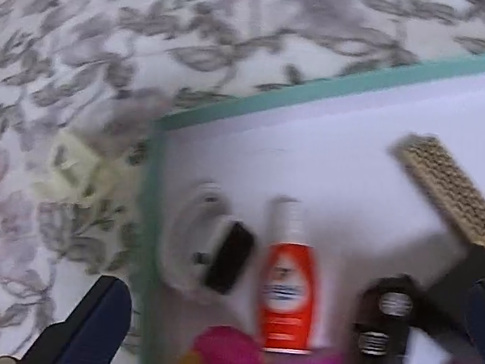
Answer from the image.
lens-to-red glue bottle @ (288, 285) distance	190 mm
the red glue bottle @ (288, 285) width	26 mm
